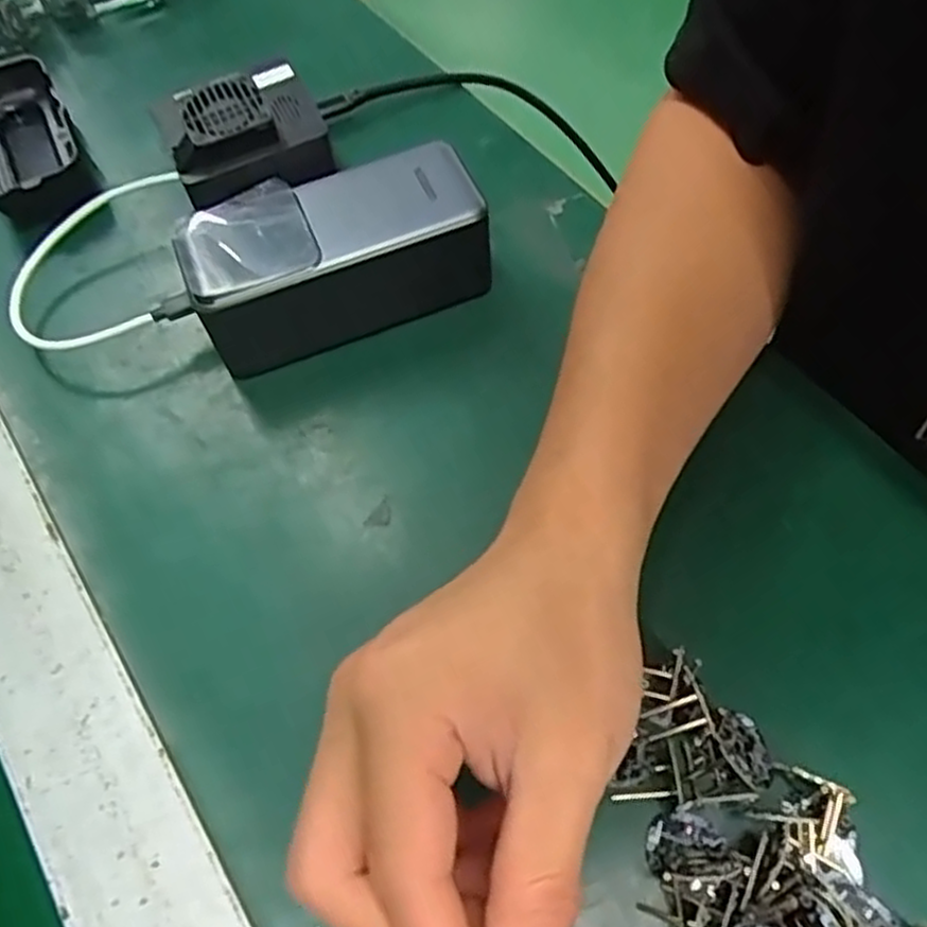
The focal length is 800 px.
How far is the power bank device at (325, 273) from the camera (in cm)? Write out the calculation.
Edges: (158, 315), (483, 199)
Actual size ≈ 15.4 cm
Size in pixels = √((483 − 158)² + (315 − 199)²) = 345 px
Depth = focal length × actual size ÷ size in pixels = 800 × 15.4 ÷ 345 = 35.7 cm
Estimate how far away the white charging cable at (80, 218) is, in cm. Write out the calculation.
Edges: (177, 173), (20, 338)
Actual size ≈ 10.9 cm
Size in pixels = √((177 − 20)² + (338 − 173)²) = 228 px
Depth = focal length × actual size ÷ size in pixels = 800 × 10.9 ÷ 228 = 38.2 cm
